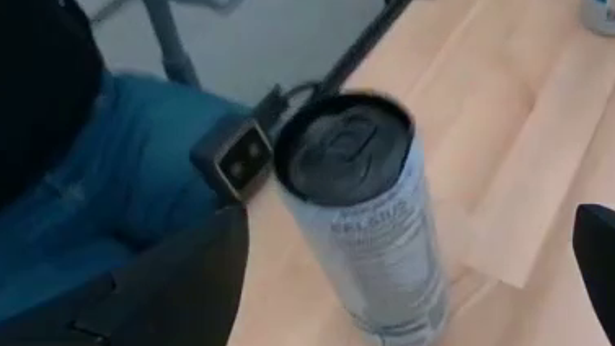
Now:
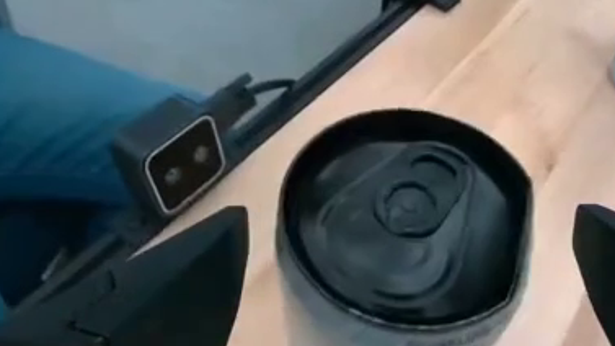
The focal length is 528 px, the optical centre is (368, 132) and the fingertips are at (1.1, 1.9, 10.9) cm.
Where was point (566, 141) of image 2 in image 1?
[544, 83]
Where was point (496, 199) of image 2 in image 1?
[394, 127]
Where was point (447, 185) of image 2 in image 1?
[363, 128]
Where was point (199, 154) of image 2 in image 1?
[253, 149]
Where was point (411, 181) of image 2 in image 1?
[342, 132]
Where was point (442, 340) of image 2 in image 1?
[360, 208]
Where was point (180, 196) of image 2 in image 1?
[244, 182]
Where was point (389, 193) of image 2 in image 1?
[331, 142]
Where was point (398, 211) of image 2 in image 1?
[337, 150]
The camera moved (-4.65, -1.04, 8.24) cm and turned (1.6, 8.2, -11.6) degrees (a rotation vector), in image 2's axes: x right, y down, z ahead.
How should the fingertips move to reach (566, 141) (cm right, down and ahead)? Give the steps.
Match in image 1: (544, 83)
Lens distortion: small
Without the rotation = (544, 83) rotated by (-1.6, -8.2, 11.6) degrees = (468, 127)
Disparity in x = 468 − 566 = -98 px
Pixels from centre = 468 − 368 = 100 px
Depth = (focal length × move right − pixels from centre × move ahead) ÷ disparity = (528 × (-4.65) − 100 × 8.24) ÷ (-98) = (-2455.2 − 824) ÷ (-98) = -3279.2 ÷ (-98) = 33.5 cm
Right of the camera = (x − centre x) × depth ÷ focal length = (566 − 368) × 33.5 ÷ 528 = 12.6 cm
Down from the camera = (y − centre y) × depth ÷ focal length = (141 − 132) × 33.5 ÷ 528 = 0.6 cm
From the fingertips = (right, down, depth) − fingertips = (12.6, 0.6, 33.5) − (1.1, 1.9, 10.9) = (11.5, -1.3, 22.6) cm
Is that point where the fingertips would close? no
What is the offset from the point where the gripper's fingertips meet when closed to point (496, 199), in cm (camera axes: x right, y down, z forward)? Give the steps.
Match in image 1: (394, 127)
Lens distortion: small
Without the rotation = (394, 127) rotated by (-1.6, -8.2, 11.6) degrees = (318, 139)
Disparity in x = 318 − 496 = -178 px
Pixels from centre = 318 − 368 = -50 px
Depth = (focal length × move right − pixels from centre × move ahead) ÷ disparity = (528 × (-4.65) − (-50) × 8.24) ÷ (-178) = (-2455.2 − (-412)) ÷ (-178) = -2043.2 ÷ (-178) = 11.5 cm
Right of the camera = (x − centre x) × depth ÷ focal length = (496 − 368) × 11.5 ÷ 528 = 2.8 cm
Down from the camera = (y − centre y) × depth ÷ focal length = (199 − 132) × 11.5 ÷ 528 = 1.5 cm
From the fingertips = (right, down, depth) − fingertips = (2.8, 1.5, 11.5) − (1.1, 1.9, 10.9) = (1.7, -0.4, 0.6) cm
Is that point where the fingertips would close? maybe
